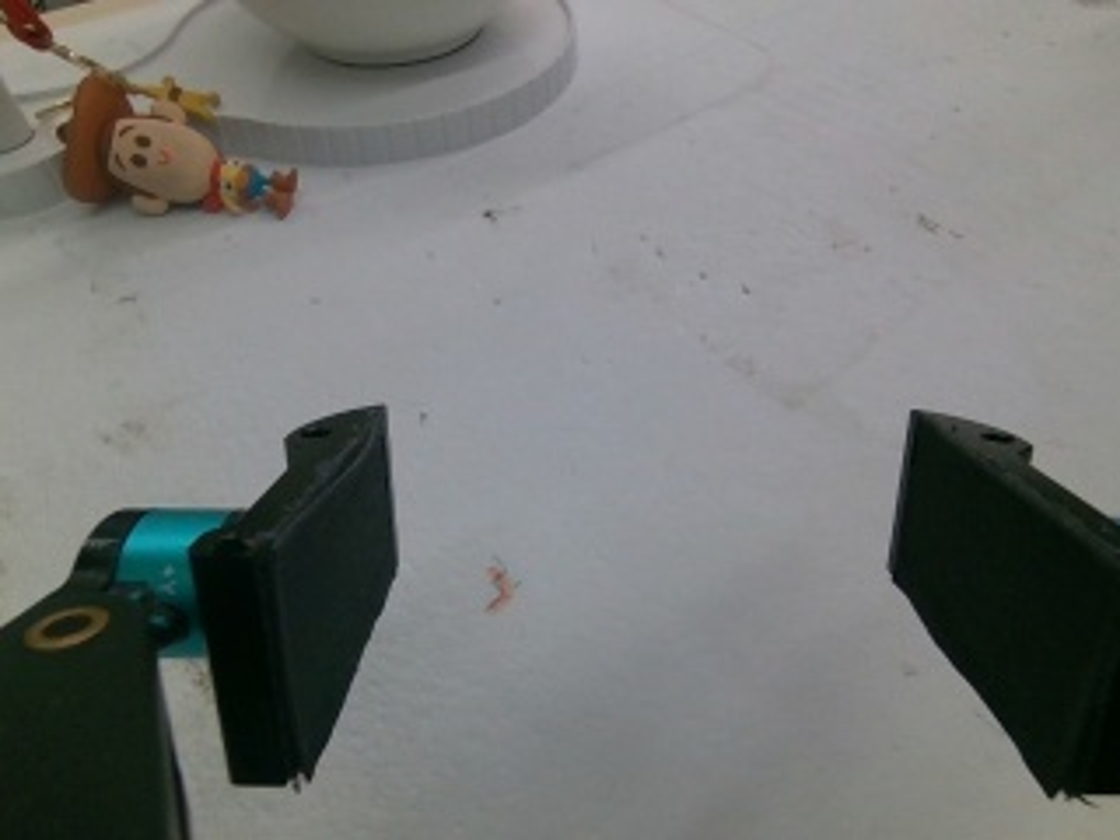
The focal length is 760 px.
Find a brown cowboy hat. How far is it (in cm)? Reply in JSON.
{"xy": [99, 103], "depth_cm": 24.6}
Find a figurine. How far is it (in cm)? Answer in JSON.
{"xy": [141, 155], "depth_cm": 24.7}
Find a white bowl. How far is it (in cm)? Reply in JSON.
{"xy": [351, 43], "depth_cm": 28.4}
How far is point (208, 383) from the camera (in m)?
0.209
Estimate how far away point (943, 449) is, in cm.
9.4
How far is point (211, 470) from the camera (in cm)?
18.9
